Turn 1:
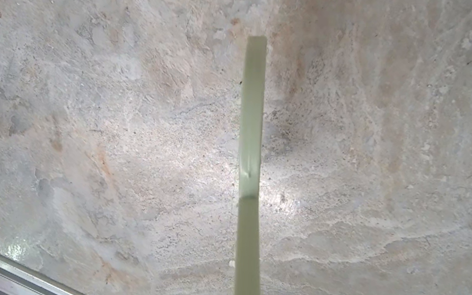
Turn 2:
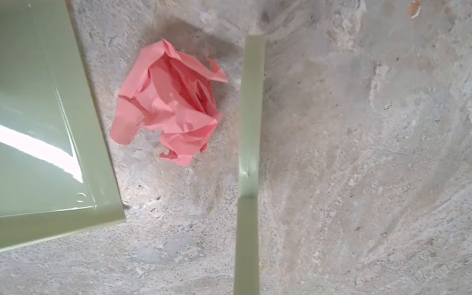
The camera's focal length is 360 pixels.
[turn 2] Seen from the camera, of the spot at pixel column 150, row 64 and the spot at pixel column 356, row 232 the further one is the spot at pixel column 356, row 232.
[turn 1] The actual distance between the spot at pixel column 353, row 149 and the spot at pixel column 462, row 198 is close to 7.6 centimeters.
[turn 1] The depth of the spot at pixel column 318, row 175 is 25.1 centimeters.
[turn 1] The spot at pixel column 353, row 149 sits 24.0 centimeters from the camera.
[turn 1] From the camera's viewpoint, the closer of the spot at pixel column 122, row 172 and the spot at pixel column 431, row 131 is the spot at pixel column 431, row 131.
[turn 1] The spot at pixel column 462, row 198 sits 23.3 centimeters from the camera.
